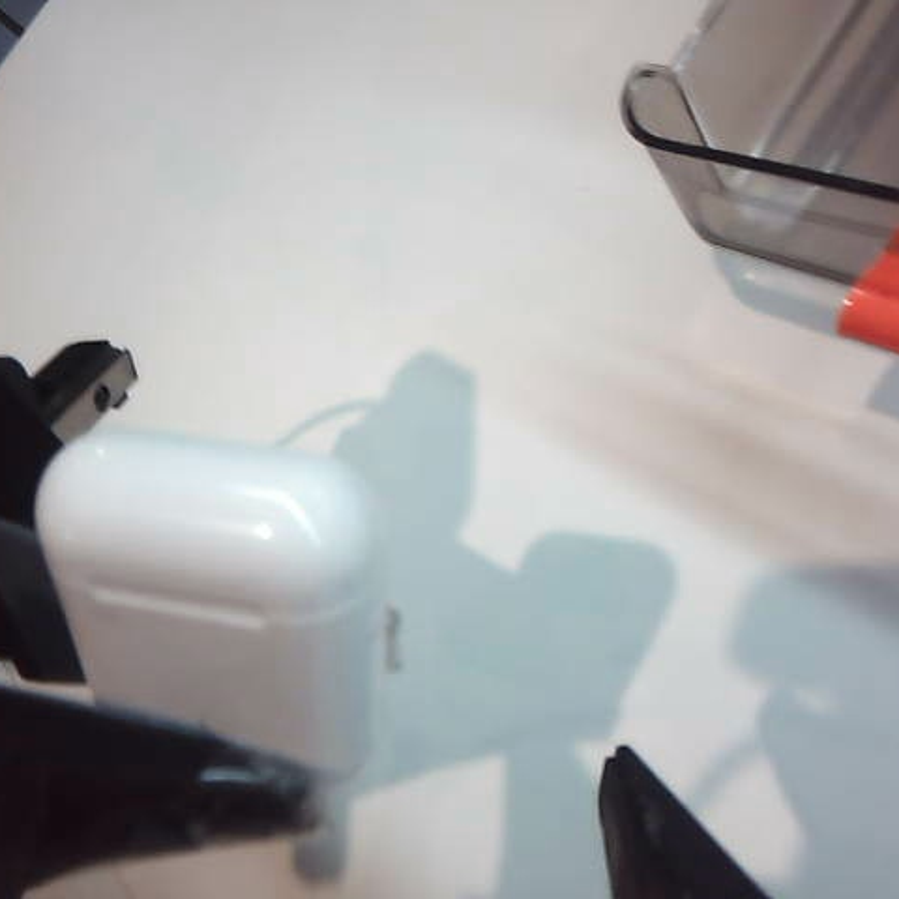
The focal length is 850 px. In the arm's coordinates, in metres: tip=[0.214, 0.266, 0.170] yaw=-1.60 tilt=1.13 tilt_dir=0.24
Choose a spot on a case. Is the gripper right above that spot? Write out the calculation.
Case: at (218, 553)
Going straight down, the gripper lands at: (666, 865)
Offset right in the picture ≈ -0.005 m
Offset up in the picture ≈ 0.022 m
Picture right, in the arm's axes = (cos(yaw), sin(yaw)) = (cos(-1.60), sin(-1.60)) = (-0.029, -1.000)
Picture up, in the arm's axes = (-sin(yaw), cos(yaw)) = (1.000, -0.029)
Move = offset right · picture right + offset up · picture up = -0.005 · (-0.029, -1.000) + 0.022 · (1.000, -0.029) = (0.022, 0.004) m
Goal = tip + move = (0.214, 0.266) + (0.022, 0.004) = (0.236, 0.270) m
Distance to move = √(0.022² + 0.004²) = 0.022 m
Lined up (within 0.02 m)? 0.022 ≥ 0.02, so no
